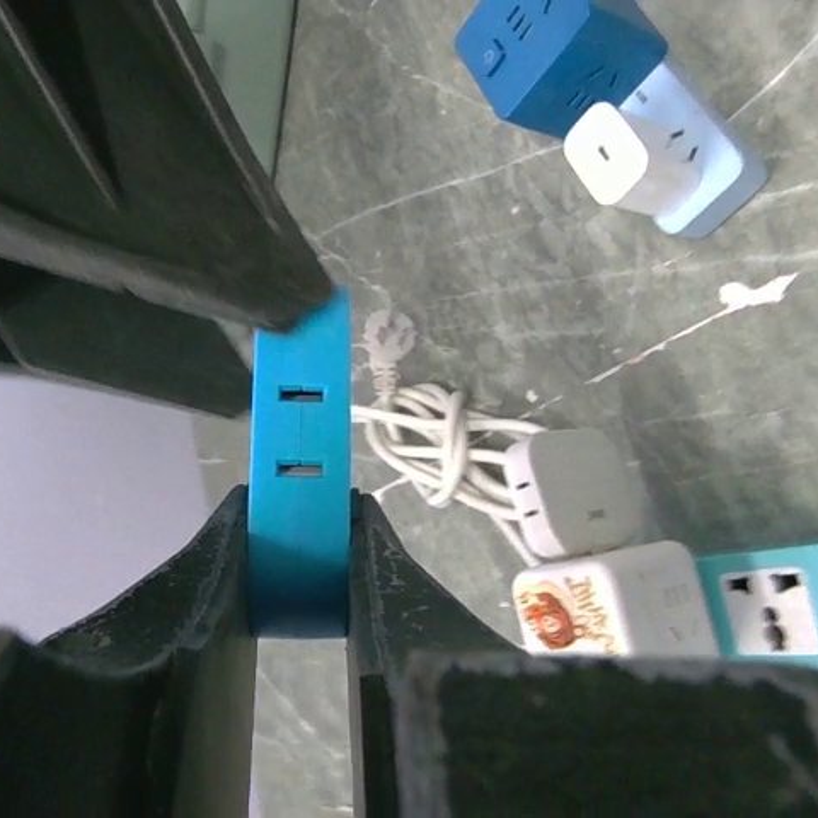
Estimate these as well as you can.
direction to move the plug to reach the white cube adapter, left or right: right
In terms of distance from the viewer, the white charger is, compared with the plug, farther.
In order to be centred horizontally, the white charger would have to be shifted to the left.
Vertical direction in the photo, the plug to the white cube adapter: down.
the depth move for the white cube adapter to reach the plug, relative to the camera, is closer
